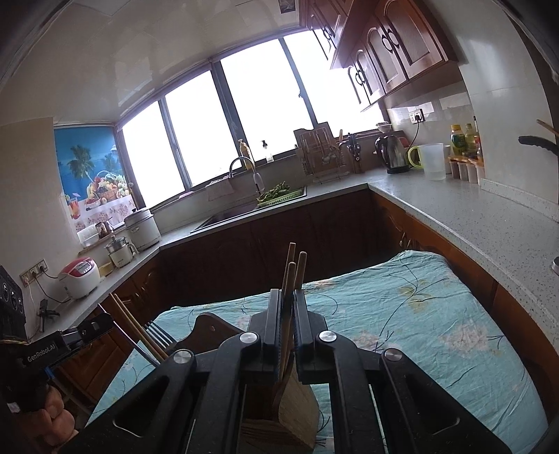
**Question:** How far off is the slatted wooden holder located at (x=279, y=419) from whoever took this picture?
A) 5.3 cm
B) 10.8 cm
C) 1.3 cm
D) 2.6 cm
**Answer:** B

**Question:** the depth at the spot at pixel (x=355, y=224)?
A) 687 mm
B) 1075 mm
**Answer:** B

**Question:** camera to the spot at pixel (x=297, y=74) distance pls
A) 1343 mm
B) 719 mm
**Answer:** A

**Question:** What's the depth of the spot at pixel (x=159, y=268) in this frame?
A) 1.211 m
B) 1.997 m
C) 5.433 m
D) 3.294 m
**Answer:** A

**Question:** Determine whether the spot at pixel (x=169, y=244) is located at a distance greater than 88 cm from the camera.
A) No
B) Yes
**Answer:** B

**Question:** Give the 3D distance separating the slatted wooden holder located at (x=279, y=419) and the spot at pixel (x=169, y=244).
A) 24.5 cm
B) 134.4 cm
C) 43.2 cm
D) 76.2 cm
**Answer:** B

